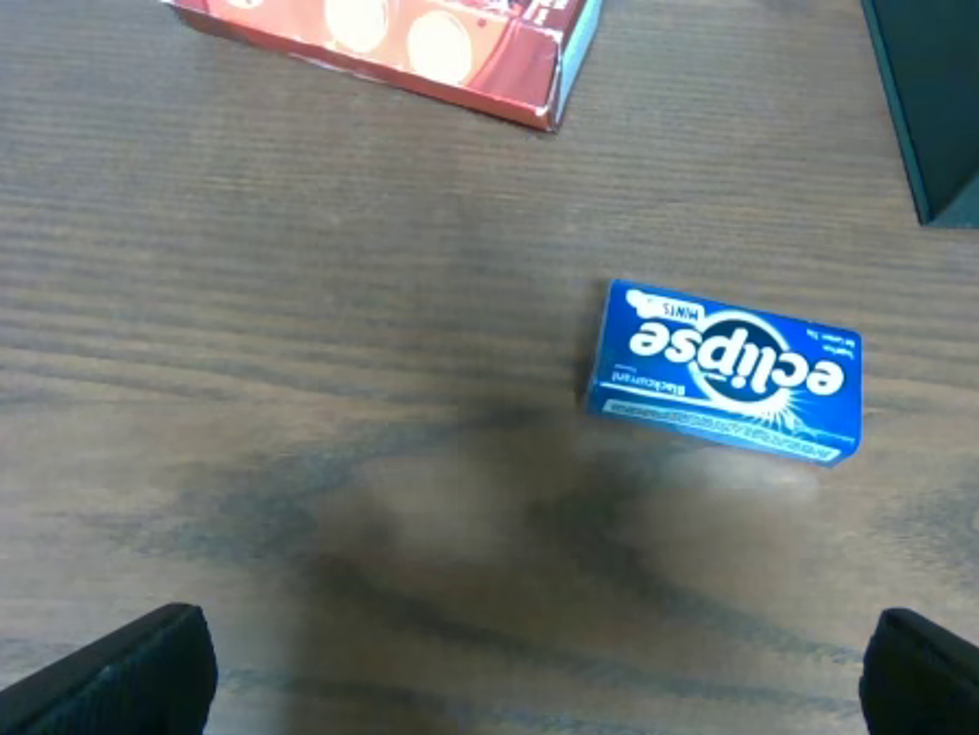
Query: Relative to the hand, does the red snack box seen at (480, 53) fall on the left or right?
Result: Left.
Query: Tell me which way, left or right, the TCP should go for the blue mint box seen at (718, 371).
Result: Right.
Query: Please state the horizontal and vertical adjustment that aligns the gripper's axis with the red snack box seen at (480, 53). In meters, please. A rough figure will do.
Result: Left by 0.02 meters, then up by 0.07 meters.
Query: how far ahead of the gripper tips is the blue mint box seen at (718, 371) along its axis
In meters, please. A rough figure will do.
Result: 0.11 meters.
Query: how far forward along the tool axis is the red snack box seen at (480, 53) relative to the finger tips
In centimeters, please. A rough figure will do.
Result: 18 centimeters.
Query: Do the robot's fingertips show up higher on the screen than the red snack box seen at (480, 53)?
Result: No.
